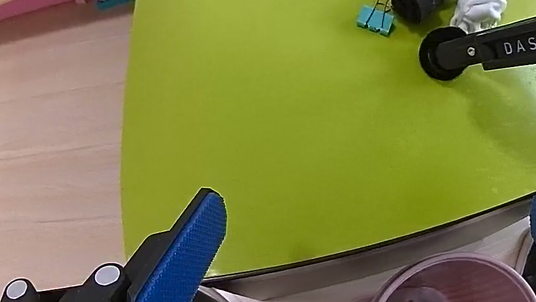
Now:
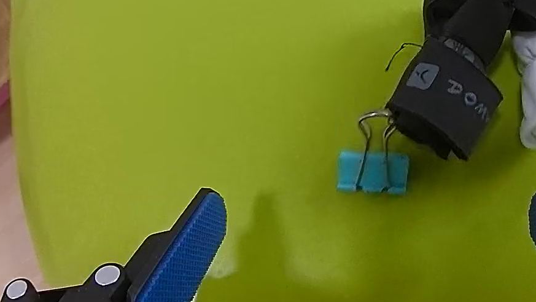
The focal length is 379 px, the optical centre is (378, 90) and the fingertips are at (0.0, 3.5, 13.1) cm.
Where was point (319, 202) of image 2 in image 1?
[344, 26]
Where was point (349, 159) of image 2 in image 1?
[366, 8]
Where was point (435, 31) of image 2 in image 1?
out of view
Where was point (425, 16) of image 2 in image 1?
out of view
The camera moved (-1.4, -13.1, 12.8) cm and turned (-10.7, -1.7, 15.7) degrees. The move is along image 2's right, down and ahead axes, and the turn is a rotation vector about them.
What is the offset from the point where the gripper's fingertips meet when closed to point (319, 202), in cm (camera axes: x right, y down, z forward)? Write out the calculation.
Match in image 1: (344, 26)
Lens distortion: small
With the camera's turn undone = (344, 26) rotated by (10.7, 1.7, -15.7) degrees = (327, -38)
Parallax in y = -38 − 202 = -240 px
Pixels from centre = -38 − 90 = -128 px
Depth = (focal length × move down − pixels from centre × move ahead) / parallax = (379 × (-13.1) − (-128) × 12.8) / (-240) = (-4964.9 − (-1638.4)) / (-240) = -3326.5 / (-240) = 13.9 cm
Right of the camera = (x − centre x) × depth / focal length = (319 − 378) × 13.9 / 379 = -2.2 cm
Down from the camera = (y − centre y) × depth / focal length = (202 − 90) × 13.9 / 379 = 4.1 cm
From the fingertips = (right, down, depth) − fingertips = (-2.2, 4.1, 13.9) − (0.0, 3.5, 13.1) = (-2.2, 0.6, 0.8) cm
Between the fingers? maybe
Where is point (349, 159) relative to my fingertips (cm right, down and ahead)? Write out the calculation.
Match in image 1: (366, 8)
Lens distortion: small
With the camera's turn undone = (366, 8) rotated by (10.7, 1.7, -15.7) degrees = (344, -64)
Parallax in y = -64 − 159 = -223 px
Pixels from centre = -64 − 90 = -154 px
Depth = (focal length × move down − pixels from centre × move ahead) / parallax = (379 × (-13.1) − (-154) × 12.8) / (-223) = (-4964.9 − (-1971.2)) / (-223) = -2993.7 / (-223) = 13.4 cm
Right of the camera = (x − centre x) × depth / focal length = (349 − 378) × 13.4 / 379 = -1.0 cm
Down from the camera = (y − centre y) × depth / focal length = (159 − 90) × 13.4 / 379 = 2.4 cm
From the fingertips = (right, down, depth) − fingertips = (-1.0, 2.4, 13.4) − (0.0, 3.5, 13.1) = (-1.0, -1.1, 0.3) cm
Between the fingers? maybe
